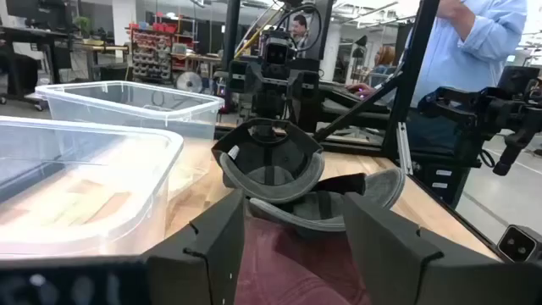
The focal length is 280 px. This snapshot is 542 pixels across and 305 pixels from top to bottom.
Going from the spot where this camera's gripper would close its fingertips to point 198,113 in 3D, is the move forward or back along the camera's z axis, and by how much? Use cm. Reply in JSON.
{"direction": "forward", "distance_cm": 39.6}

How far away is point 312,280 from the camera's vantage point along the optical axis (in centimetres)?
33.4

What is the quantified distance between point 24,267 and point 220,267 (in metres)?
0.039

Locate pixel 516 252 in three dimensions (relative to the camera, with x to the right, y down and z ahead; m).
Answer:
(0.388, 0.156, 0.434)

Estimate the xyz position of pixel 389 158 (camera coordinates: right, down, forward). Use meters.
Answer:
(0.413, 0.012, 0.976)

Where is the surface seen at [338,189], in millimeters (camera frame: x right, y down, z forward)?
(85, 44, 360)

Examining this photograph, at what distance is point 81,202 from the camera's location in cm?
42.1

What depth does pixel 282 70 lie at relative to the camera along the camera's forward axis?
555mm

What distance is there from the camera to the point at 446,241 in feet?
0.226

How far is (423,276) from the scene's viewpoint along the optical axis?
62mm

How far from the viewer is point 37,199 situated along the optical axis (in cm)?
41.4

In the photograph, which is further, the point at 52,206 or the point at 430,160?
the point at 430,160

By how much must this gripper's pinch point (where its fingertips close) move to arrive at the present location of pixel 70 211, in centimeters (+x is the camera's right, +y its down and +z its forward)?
(-30.8, 6.3, 28.9)

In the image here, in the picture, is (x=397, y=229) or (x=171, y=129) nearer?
(x=397, y=229)

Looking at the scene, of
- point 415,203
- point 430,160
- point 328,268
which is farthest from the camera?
point 430,160

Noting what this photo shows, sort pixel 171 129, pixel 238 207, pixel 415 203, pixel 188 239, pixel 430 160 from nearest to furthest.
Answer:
1. pixel 188 239
2. pixel 238 207
3. pixel 171 129
4. pixel 415 203
5. pixel 430 160

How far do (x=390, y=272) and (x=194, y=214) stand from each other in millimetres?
440

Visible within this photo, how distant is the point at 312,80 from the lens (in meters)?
0.581

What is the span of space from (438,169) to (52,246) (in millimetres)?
1124

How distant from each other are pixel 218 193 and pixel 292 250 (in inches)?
9.51

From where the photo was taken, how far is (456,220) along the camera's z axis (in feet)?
1.903

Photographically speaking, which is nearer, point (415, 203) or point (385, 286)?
point (385, 286)

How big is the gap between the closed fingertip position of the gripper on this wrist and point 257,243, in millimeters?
297

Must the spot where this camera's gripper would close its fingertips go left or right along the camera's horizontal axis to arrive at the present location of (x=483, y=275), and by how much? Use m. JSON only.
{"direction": "right", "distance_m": 0.027}

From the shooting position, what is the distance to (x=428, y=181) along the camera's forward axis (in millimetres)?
1013

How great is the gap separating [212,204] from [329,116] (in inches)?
45.83

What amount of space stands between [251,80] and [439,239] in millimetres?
514
